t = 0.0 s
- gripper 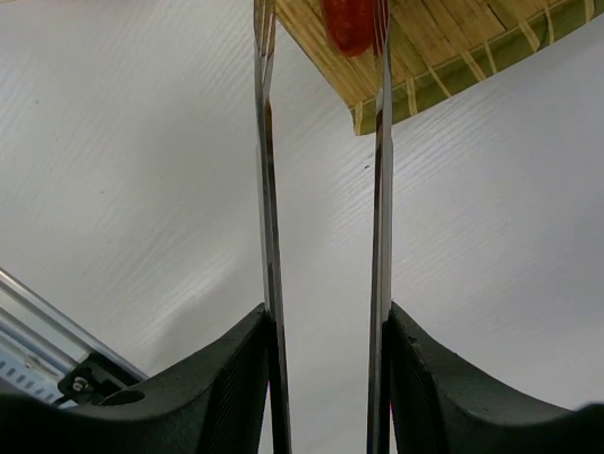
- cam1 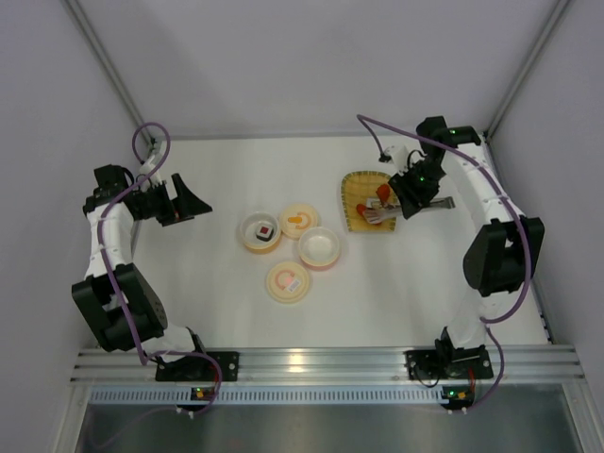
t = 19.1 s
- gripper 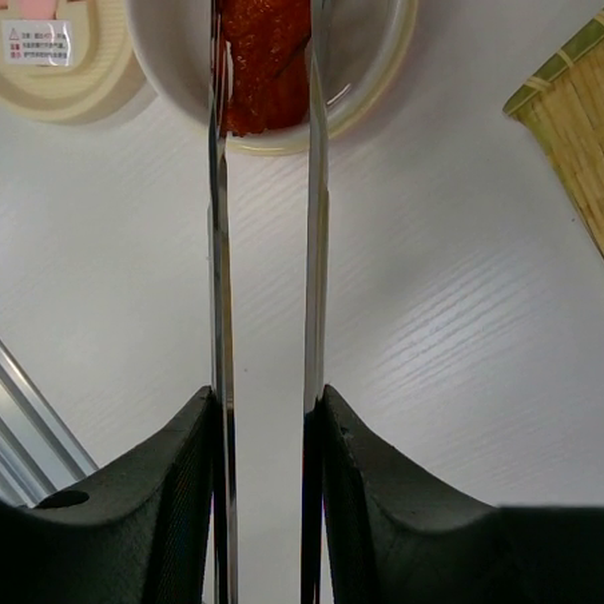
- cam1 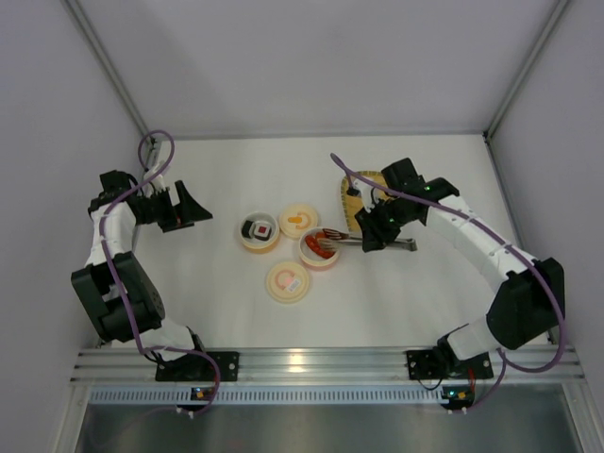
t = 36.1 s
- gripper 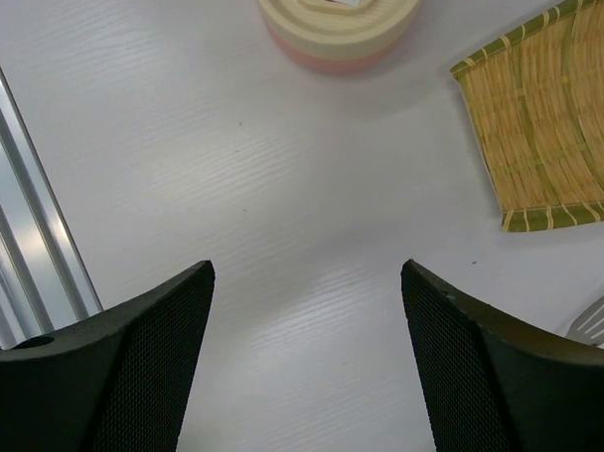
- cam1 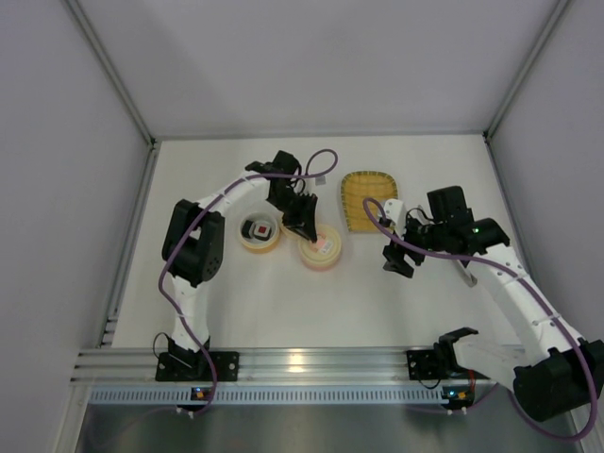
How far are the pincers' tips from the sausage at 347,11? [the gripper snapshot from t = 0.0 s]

128 millimetres

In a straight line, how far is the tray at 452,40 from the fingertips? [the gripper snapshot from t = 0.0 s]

146 millimetres

